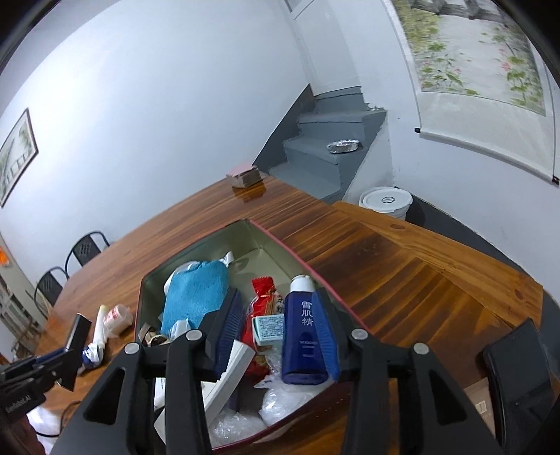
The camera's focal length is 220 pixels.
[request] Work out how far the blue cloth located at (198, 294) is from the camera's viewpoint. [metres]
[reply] 0.192 metres
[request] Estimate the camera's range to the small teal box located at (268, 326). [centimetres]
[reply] 15.1 centimetres
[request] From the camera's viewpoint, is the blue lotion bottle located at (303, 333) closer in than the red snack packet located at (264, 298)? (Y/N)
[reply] Y
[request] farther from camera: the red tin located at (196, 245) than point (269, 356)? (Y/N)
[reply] Y
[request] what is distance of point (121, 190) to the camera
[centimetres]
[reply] 154.8 centimetres
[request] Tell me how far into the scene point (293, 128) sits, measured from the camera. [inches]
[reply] 71.3 inches
